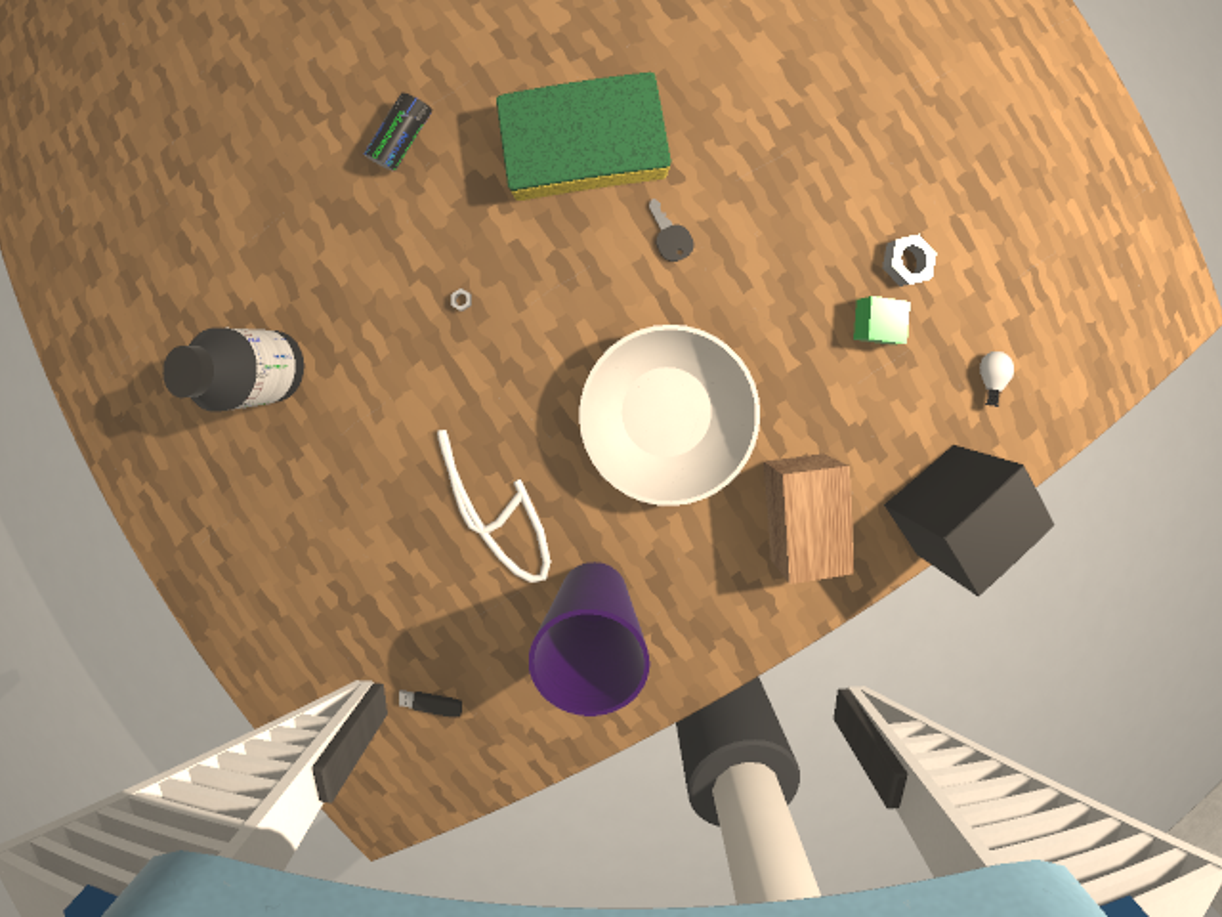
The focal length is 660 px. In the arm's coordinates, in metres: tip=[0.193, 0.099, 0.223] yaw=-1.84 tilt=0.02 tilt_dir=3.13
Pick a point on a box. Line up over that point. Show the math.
Box: at (970, 516)
Spot straight below the gripper: (611, 457)
Gap right in the picture: about 0.214 m
Gap up in the picture: about -0.022 m
Picture right, in the arm's axes = (cos(yaw), sin(yaw)) = (cos(-1.84), sin(-1.84)) = (-0.266, -0.964)
Picture up, in the arm's axes = (-sin(yaw), cos(yaw)) = (0.964, -0.266)
Move = gap right * picture right + gap up * picture up = 0.214 * (-0.266, -0.964) + (-0.022) * (0.964, -0.266) = (-0.078, -0.200) m
Target = tip + move = (0.193, 0.099) + (-0.078, -0.200) = (0.115, -0.101) m
Length of the move = sqrt((-0.078)^2 + (-0.200)^2) = 0.215 m
Lined up to begin with (within 0.02 m)? 0.215 >= 0.02, so no
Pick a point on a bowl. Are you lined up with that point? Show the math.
Bowl: at (669, 415)
Spot straight below the gripper: (611, 457)
Gap right in the picture: about 0.038 m
Gap up in the picture: about 0.027 m
Picture right, in the arm's axes = (cos(yaw), sin(yaw)) = (cos(-1.84), sin(-1.84)) = (-0.266, -0.964)
Picture up, in the arm's axes = (-sin(yaw), cos(yaw)) = (0.964, -0.266)
Move = gap right * picture right + gap up * picture up = 0.038 * (-0.266, -0.964) + 0.027 * (0.964, -0.266) = (0.016, -0.044) m
Target = tip + move = (0.193, 0.099) + (0.016, -0.044) = (0.209, 0.055) m
Length of the move = sqrt(0.016^2 + (-0.044)^2) = 0.047 m
Lined up (within 0.02 m)? 0.047 >= 0.02, so no
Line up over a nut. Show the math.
Nut: at (457, 295)
Spot straight below the gripper: (611, 457)
Gap right in the picture: about -0.103 m
Gap up in the picture: about 0.106 m
Picture right, in the arm's axes = (cos(yaw), sin(yaw)) = (cos(-1.84), sin(-1.84)) = (-0.266, -0.964)
Picture up, in the arm's axes = (-sin(yaw), cos(yaw)) = (0.964, -0.266)
Move = gap right * picture right + gap up * picture up = -0.103 * (-0.266, -0.964) + 0.106 * (0.964, -0.266) = (0.130, 0.071) m
Target = tip + move = (0.193, 0.099) + (0.130, 0.071) = (0.323, 0.170) m
Length of the move = sqrt(0.130^2 + 0.071^2) = 0.148 m
Lined up to begin with (within 0.02 m)? 0.148 >= 0.02, so no
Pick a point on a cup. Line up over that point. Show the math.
Cup: at (590, 646)
Spot straight below the gripper: (611, 457)
Gap right in the picture: about -0.013 m
Gap up in the picture: about -0.122 m
Picture right, in the arm's axes = (cos(yaw), sin(yaw)) = (cos(-1.84), sin(-1.84)) = (-0.266, -0.964)
Picture up, in the arm's axes = (-sin(yaw), cos(yaw)) = (0.964, -0.266)
Move = gap right * picture right + gap up * picture up = -0.013 * (-0.266, -0.964) + (-0.122) * (0.964, -0.266) = (-0.114, 0.045) m
Target = tip + move = (0.193, 0.099) + (-0.114, 0.045) = (0.079, 0.144) m
Length of the move = sqrt((-0.114)^2 + 0.045^2) = 0.123 m
Lined up to begin with (within 0.02 m)? 0.123 >= 0.02, so no
